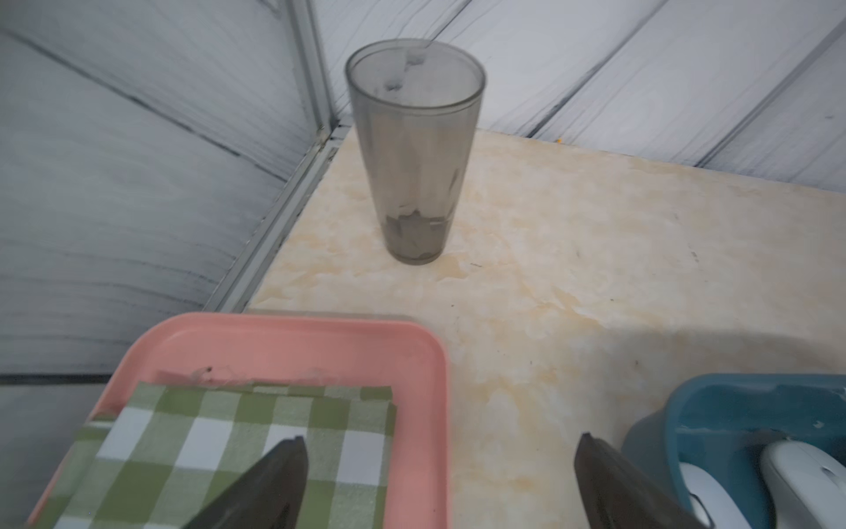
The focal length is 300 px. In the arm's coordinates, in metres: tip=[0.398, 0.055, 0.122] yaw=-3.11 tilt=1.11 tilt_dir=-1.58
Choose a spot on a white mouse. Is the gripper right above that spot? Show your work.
White mouse: pixel (706, 509)
Where the gripper would land: (417, 475)
Offset right in the image ≈ 0.162 m
Offset up in the image ≈ -0.017 m
Image right, in the arm's axes = (cos(yaw), sin(yaw)) = (cos(-3.11), sin(-3.11)) = (-1.000, -0.032)
Image up, in the arm's axes = (-sin(yaw), cos(yaw)) = (0.032, -1.000)
Move = offset right × image right + offset up × image up = 0.162 × (-1.000, -0.032) + (-0.017) × (0.032, -1.000) = (-0.163, 0.012) m
Goal = tip + move = (0.398, 0.055) + (-0.163, 0.012) = (0.235, 0.067) m
Distance to move = √((-0.163)² + 0.012²) = 0.163 m
Lined up (within 0.02 m)? 0.163 ≥ 0.02, so no
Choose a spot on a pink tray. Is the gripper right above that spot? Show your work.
Pink tray: pixel (318, 351)
Where the gripper would land: (417, 475)
Offset right in the image ≈ -0.074 m
Offset up in the image ≈ 0.072 m
Image right, in the arm's axes = (cos(yaw), sin(yaw)) = (cos(-3.11), sin(-3.11)) = (-1.000, -0.032)
Image up, in the arm's axes = (-sin(yaw), cos(yaw)) = (0.032, -1.000)
Move = offset right × image right + offset up × image up = -0.074 × (-1.000, -0.032) + 0.072 × (0.032, -1.000) = (0.076, -0.070) m
Goal = tip + move = (0.398, 0.055) + (0.076, -0.070) = (0.474, -0.015) m
Distance to move = √(0.076² + (-0.070)²) = 0.103 m
Lined up (within 0.02 m)? 0.103 ≥ 0.02, so no
